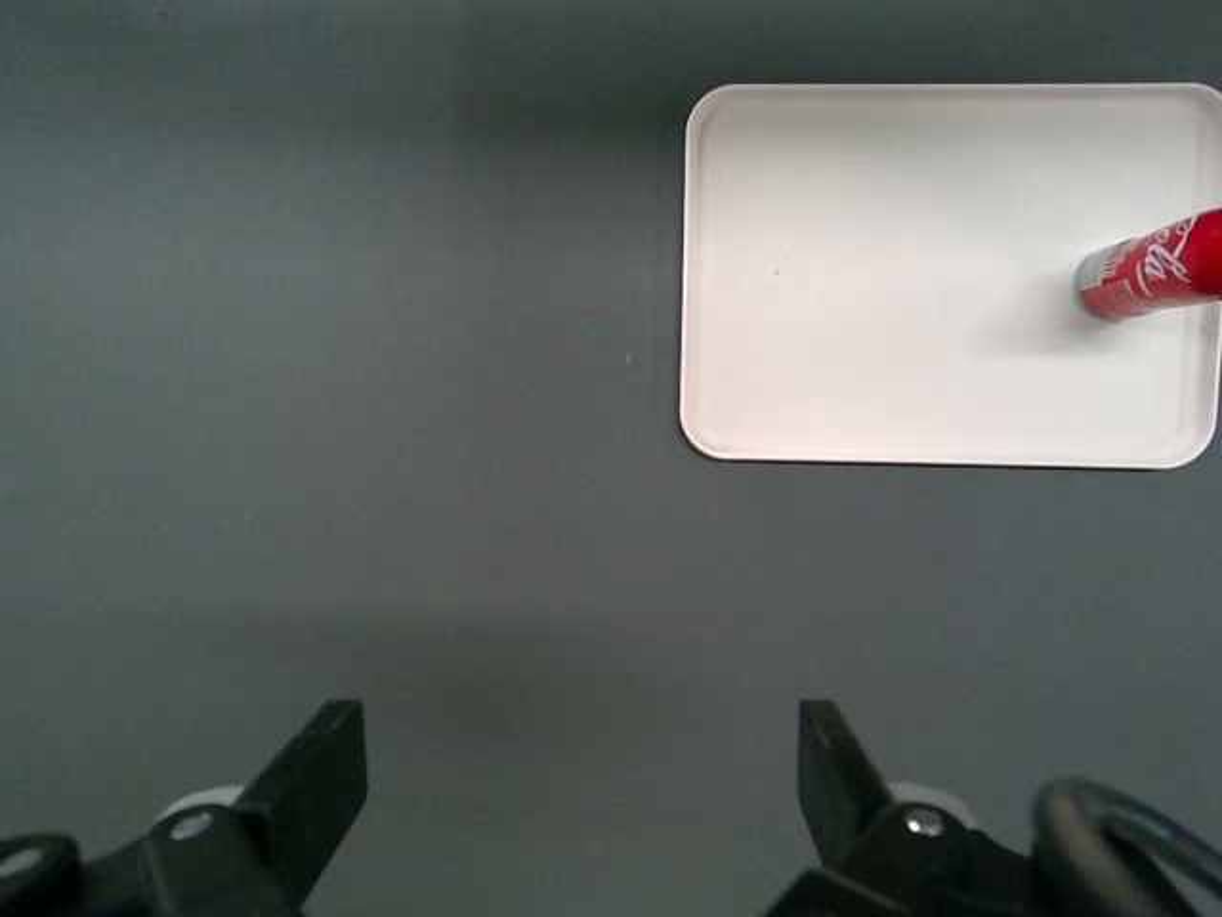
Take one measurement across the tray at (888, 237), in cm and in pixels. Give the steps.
Real span ≈ 26.8 cm
Edge pixels: (948, 463), (953, 87)
Span in pixels = √((953 - 948)² + (463 - 87)²) = 376 px
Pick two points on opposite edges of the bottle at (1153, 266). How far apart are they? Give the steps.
Real span ≈ 4.5 cm
Edge pixels: (1144, 238), (1167, 307)
Span in pixels = √((1167 - 1144)² + (307 - 238)²) = 73 px
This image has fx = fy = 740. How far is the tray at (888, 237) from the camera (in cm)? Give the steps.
Depth = focal length × real span / span in pixels = 740 × 26.8 / 376 = 52.7 cm
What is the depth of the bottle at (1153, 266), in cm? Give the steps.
Depth = focal length × real span / span in pixels = 740 × 4.5 / 73 = 45.6 cm
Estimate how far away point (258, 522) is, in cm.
56.6
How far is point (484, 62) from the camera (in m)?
0.534
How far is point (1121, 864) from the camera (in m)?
0.086
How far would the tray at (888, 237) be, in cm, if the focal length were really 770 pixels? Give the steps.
Depth = focal length × real span / span in pixels = 770 × 26.8 / 376 = 54.9 cm
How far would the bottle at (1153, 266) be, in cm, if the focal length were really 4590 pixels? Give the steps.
Depth = focal length × real span / span in pixels = 4590 × 4.5 / 73 = 282.9 cm
